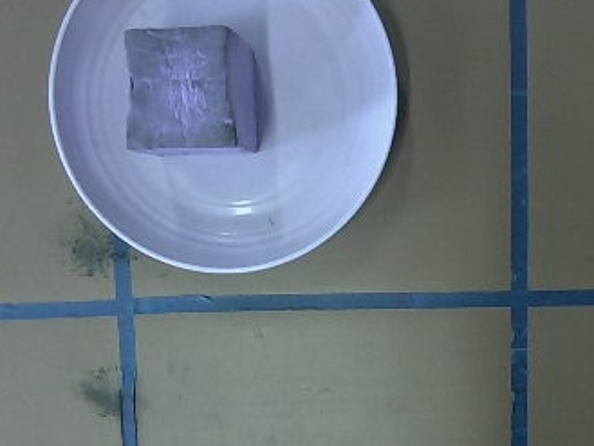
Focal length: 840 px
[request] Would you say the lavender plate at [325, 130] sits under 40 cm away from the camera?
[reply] no
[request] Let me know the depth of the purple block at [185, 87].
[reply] About 45 cm from the camera.
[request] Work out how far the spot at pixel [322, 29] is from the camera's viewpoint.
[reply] Roughly 50 cm from the viewpoint.
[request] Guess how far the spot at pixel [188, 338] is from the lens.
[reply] It's roughly 52 cm from the lens.
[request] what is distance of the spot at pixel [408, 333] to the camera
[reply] Its depth is about 50 cm.
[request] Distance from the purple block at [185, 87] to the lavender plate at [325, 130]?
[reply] 9 cm
